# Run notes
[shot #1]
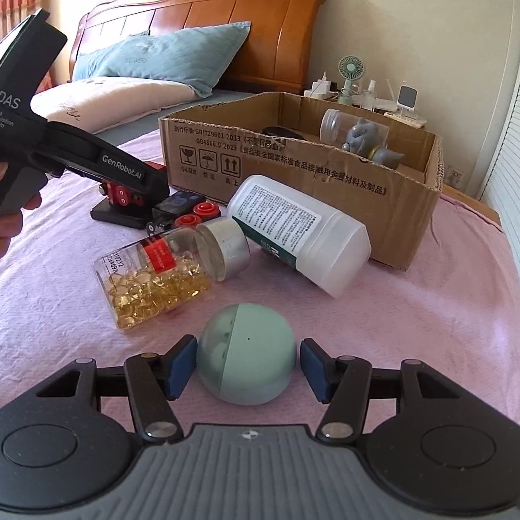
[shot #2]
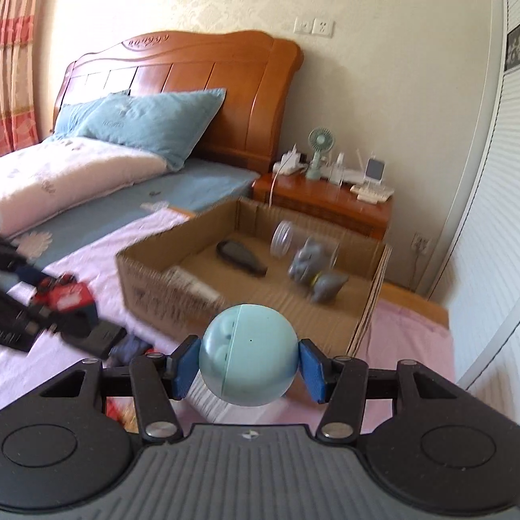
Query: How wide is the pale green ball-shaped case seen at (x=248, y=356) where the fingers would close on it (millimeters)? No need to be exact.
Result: 42 mm.
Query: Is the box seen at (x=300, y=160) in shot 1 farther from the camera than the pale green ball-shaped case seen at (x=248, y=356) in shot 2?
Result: Yes.
